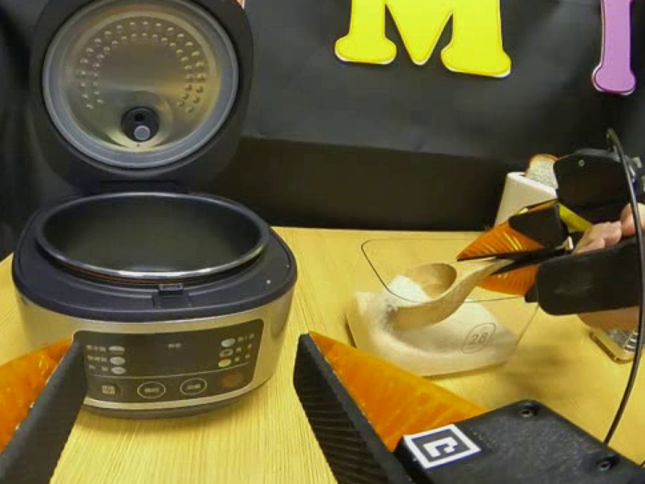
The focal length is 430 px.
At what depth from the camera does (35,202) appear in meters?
0.729

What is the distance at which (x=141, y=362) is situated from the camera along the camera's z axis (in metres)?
0.223

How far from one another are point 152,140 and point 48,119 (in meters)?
0.106

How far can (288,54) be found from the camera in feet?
2.187

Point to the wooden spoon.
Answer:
(444, 292)

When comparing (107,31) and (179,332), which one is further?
(107,31)

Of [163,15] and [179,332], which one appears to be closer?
[179,332]

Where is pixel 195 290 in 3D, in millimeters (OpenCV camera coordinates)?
(-73, 33, 241)

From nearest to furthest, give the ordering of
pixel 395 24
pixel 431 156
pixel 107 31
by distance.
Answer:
1. pixel 107 31
2. pixel 395 24
3. pixel 431 156

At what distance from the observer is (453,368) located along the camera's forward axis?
38.5cm

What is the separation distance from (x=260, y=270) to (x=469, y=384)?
25.5cm

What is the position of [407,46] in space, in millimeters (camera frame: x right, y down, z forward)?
(169, -370, 659)

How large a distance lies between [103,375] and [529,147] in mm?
788

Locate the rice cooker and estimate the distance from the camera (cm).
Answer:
[149, 296], 22.6 cm

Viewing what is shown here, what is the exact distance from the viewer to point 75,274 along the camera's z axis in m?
0.225

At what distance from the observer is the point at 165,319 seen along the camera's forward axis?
0.712 feet

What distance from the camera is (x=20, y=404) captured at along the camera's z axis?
0.284 feet

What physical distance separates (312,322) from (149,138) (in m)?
0.286

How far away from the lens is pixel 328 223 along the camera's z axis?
0.819 m
